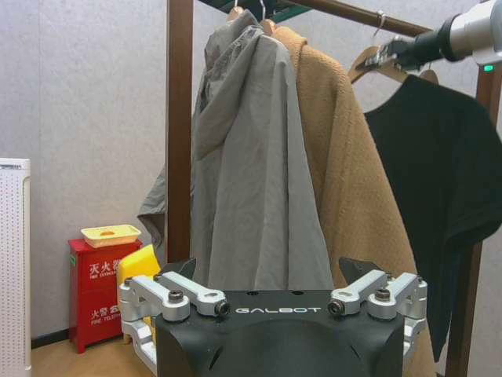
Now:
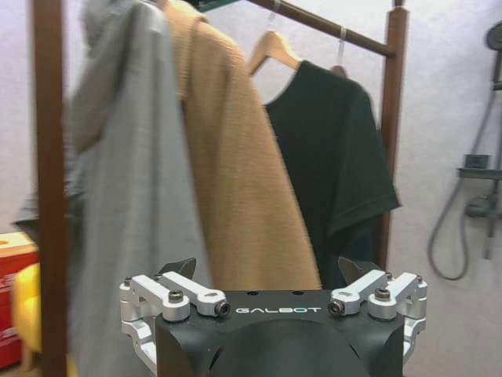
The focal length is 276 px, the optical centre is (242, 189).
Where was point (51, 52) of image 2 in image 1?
[181, 79]
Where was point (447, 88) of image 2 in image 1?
out of view
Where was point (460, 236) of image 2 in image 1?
out of view
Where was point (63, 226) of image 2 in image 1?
[186, 217]
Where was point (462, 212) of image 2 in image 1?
out of view
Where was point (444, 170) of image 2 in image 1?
out of view
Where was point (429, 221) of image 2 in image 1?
out of view
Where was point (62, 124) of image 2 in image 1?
[187, 135]
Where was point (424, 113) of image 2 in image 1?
out of view
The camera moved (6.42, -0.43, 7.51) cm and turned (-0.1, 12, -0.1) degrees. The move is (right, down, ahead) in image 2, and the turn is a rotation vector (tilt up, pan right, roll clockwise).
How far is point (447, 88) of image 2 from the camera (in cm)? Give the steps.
Same point in image 1: out of view, so can't triangulate
Depth ≈ 118.7 cm
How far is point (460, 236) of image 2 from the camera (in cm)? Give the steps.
Same point in image 1: out of view, so can't triangulate
Depth ≈ 118.0 cm
